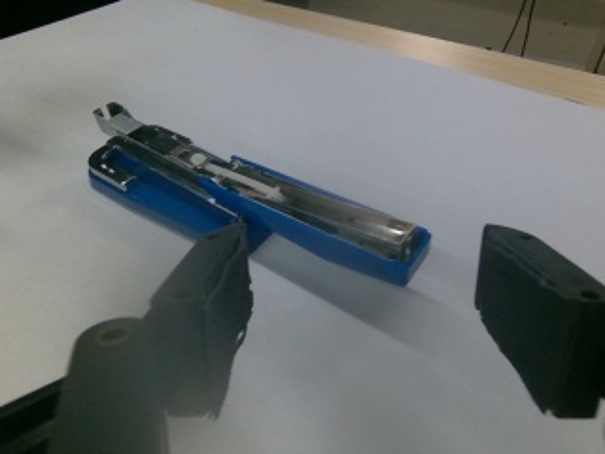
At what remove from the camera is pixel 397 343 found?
16.7cm

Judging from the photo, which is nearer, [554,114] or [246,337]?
[246,337]

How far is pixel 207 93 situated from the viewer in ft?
1.122

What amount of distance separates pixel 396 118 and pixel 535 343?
23.6 centimetres

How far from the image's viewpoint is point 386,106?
30.0 cm

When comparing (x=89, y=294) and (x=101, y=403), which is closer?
(x=101, y=403)

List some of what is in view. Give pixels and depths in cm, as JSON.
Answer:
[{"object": "stapler", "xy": [258, 193], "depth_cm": 19.4}]

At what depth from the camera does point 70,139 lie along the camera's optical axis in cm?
31.2

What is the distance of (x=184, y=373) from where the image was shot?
7.2cm

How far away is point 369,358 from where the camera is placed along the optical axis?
16.4cm

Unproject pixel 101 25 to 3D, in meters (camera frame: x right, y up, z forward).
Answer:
(-0.234, 0.235, 0.491)

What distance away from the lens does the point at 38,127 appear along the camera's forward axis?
0.330 metres

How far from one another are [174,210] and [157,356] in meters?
0.163

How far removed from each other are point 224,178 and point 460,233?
0.122 meters

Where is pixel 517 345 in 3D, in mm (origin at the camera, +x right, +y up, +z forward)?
(43, -24, 80)

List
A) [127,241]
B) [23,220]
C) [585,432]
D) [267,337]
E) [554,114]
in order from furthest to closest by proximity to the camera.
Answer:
1. [554,114]
2. [23,220]
3. [127,241]
4. [267,337]
5. [585,432]

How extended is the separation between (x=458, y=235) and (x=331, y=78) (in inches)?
7.61

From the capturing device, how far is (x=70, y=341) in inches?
7.35
